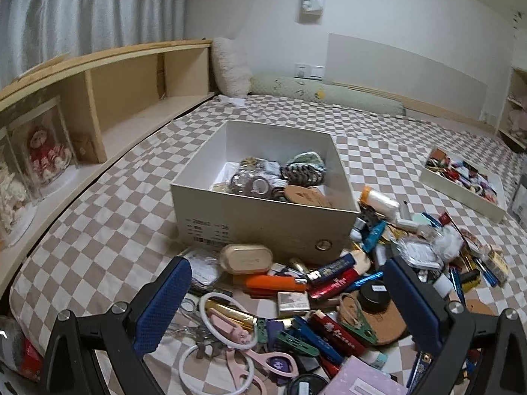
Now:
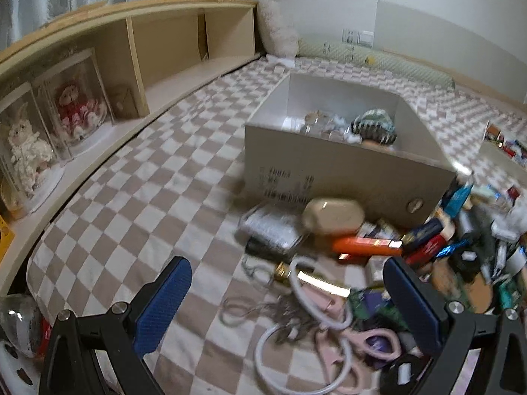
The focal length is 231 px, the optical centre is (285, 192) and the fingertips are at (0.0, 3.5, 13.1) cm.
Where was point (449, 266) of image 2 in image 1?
[356, 299]
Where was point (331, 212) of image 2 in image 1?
[240, 256]
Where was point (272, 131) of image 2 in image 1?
[193, 189]
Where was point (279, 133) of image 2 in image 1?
[198, 191]
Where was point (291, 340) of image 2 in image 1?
[209, 356]
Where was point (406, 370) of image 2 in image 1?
[305, 388]
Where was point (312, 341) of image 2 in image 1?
[225, 358]
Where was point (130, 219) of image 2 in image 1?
[91, 258]
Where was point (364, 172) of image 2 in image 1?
[268, 221]
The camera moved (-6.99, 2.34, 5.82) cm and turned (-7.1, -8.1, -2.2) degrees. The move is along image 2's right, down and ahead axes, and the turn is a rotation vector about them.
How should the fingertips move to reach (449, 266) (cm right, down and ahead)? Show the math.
In image 1: (356, 299)
Lens distortion: too large to triangulate
Depth by eye ≈ 22.6 cm
Right of the camera ≈ 20.7 cm
Down from the camera ≈ 9.4 cm
From the fingertips = (right, down, depth) − fingertips = (20.7, 9.4, 22.6) − (0.0, 3.5, 13.1) = (20.7, 5.9, 9.5) cm
Would the fingertips close on that exact spot? no
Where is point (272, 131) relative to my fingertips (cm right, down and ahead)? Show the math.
In image 1: (193, 189)
Lens distortion: too large to triangulate
Depth by eye ≈ 24.4 cm
Right of the camera ≈ -1.4 cm
Down from the camera ≈ -6.6 cm
From the fingertips = (right, down, depth) − fingertips = (-1.4, -6.6, 24.4) − (0.0, 3.5, 13.1) = (-1.4, -10.1, 11.3) cm
Would the fingertips close on that exact spot? no
